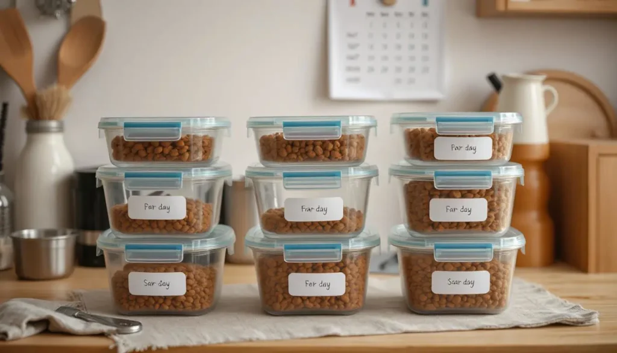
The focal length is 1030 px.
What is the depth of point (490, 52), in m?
1.635
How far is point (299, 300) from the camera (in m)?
1.262
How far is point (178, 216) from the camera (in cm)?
126.5
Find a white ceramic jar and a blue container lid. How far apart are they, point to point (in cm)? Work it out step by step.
White ceramic jar: at (43, 178), depth ≈ 153.7 cm
Blue container lid: at (169, 243), depth ≈ 127.6 cm
Difference in the image plane ≈ 23.6 cm
Depth difference = 153.7 - 127.6 = 26.1 cm
Distance = √(difference in the image plane² + depth difference²) = √(23.6² + 26.1²) = 35.2 cm
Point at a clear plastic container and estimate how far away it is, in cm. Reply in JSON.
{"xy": [166, 272], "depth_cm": 126.2}
